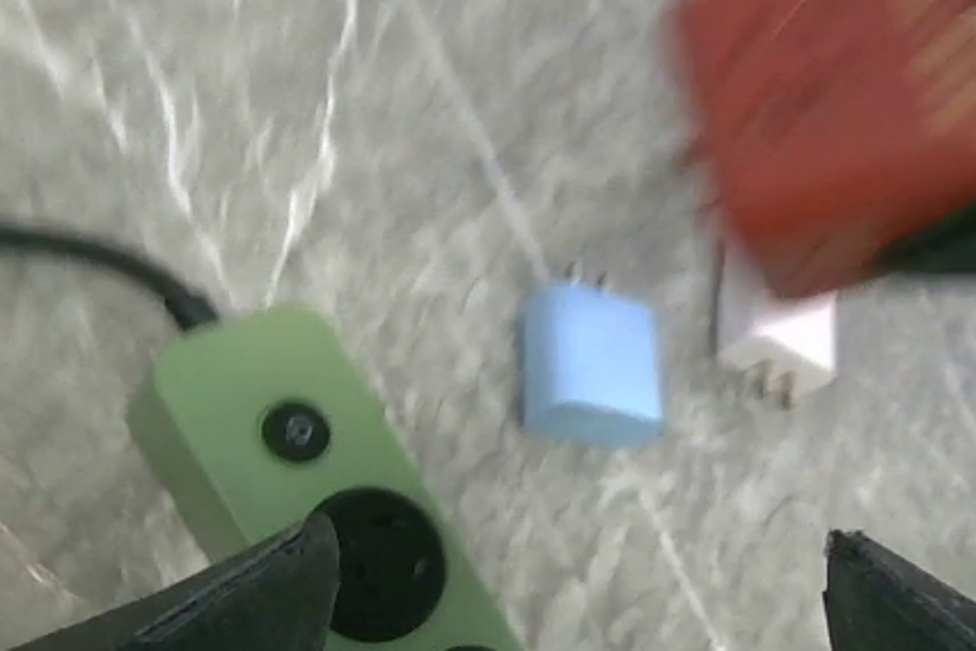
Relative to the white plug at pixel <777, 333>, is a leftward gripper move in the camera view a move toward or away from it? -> away from
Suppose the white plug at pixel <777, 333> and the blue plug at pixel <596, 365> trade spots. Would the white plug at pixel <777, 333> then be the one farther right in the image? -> no
